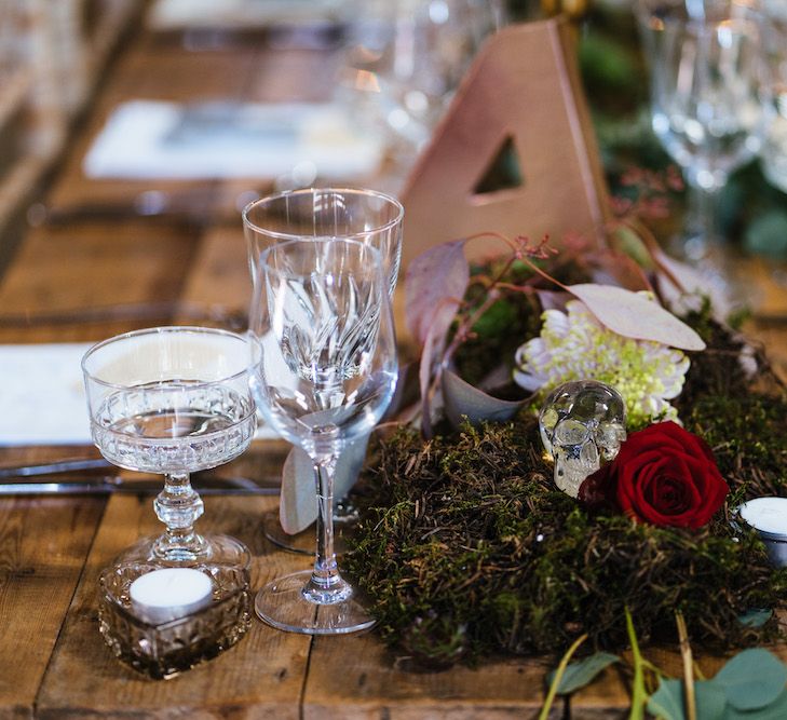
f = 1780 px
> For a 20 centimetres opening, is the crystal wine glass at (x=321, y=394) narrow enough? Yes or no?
yes
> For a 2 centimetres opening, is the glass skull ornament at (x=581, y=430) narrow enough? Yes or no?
no
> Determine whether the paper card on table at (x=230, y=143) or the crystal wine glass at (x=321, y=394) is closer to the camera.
crystal wine glass
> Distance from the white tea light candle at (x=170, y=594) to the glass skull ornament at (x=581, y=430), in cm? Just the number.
20.7
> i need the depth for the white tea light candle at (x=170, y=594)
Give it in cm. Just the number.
80.6
